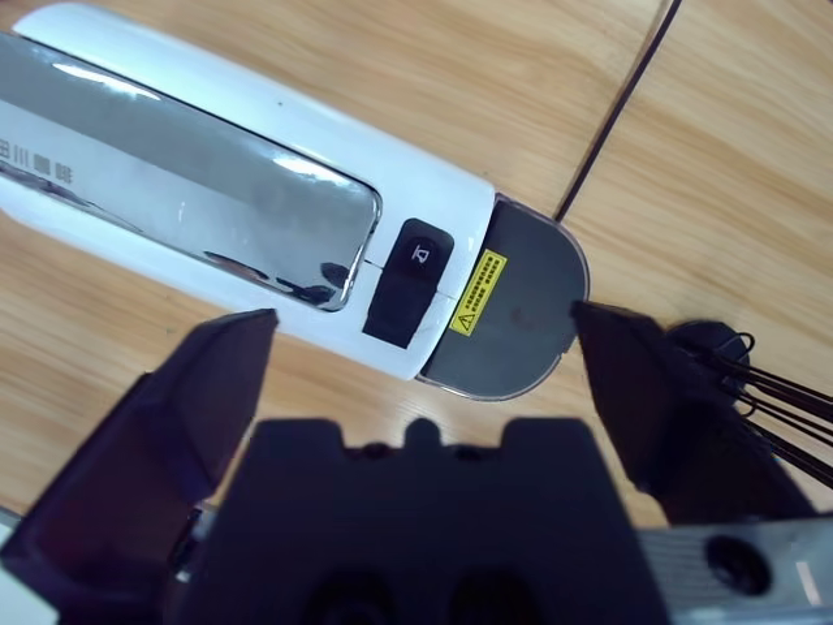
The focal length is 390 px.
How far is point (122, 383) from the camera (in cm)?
37.9
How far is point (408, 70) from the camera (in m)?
0.325
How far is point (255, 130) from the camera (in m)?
0.137
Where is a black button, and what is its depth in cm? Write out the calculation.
Position in the image: (406, 279)
Opposite edges: (385, 341), (431, 225)
Apparent span = sqrt((431 - 385)**2 + (341 - 225)**2) = 125 px
Real span ~ 4.8 cm
Depth = focal length * real span / apparent span = 390 * 4.8 / 125 = 15.0 cm
